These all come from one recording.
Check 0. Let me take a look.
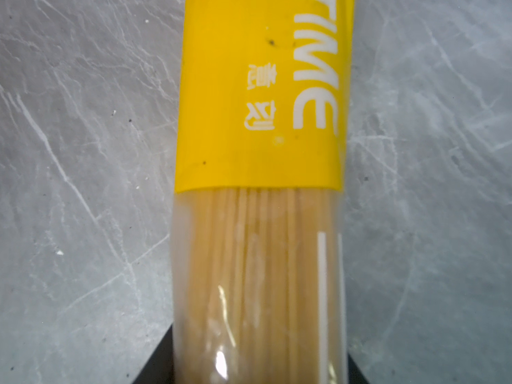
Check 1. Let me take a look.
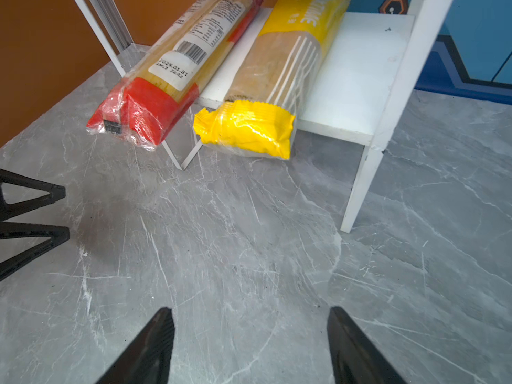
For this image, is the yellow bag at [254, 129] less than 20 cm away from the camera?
Yep
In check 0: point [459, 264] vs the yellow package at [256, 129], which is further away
Point [459, 264]
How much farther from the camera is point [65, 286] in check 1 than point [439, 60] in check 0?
21.5 cm
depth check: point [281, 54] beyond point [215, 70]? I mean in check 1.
Nope
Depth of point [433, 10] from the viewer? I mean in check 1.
11.1 cm
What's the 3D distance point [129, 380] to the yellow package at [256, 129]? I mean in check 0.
11.4 cm
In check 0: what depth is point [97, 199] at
11.5 cm
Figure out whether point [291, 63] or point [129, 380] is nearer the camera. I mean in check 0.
Point [291, 63]
